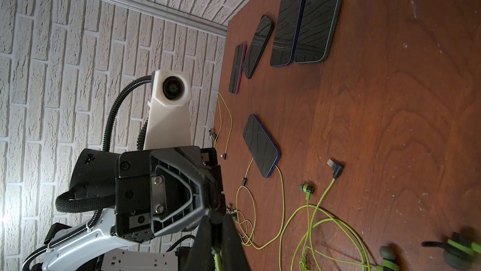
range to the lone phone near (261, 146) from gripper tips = 33.1 cm
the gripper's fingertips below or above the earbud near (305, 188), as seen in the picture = below
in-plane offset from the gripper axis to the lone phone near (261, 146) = right: 9.5 cm / down: 14.0 cm
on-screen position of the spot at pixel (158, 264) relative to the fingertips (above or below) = below
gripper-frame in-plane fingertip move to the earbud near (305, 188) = right: 13.1 cm / down: 11.8 cm
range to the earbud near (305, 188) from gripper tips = 22.7 cm
